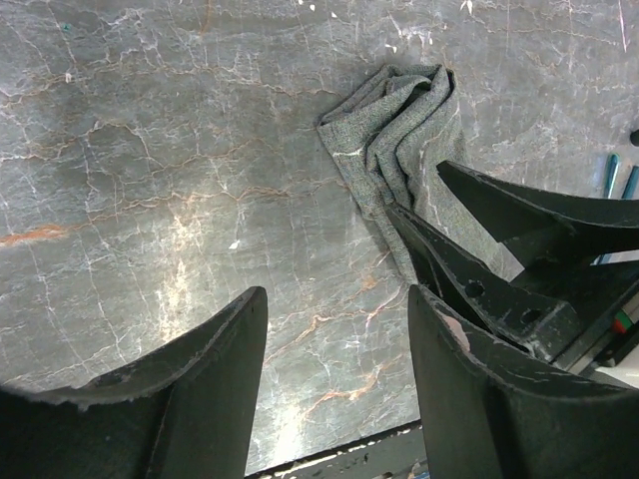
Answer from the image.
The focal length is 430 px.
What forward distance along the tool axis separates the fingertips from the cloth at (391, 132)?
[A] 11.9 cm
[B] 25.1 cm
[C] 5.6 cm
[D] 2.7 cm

[A] 11.9 cm

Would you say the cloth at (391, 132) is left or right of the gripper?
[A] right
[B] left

[A] right

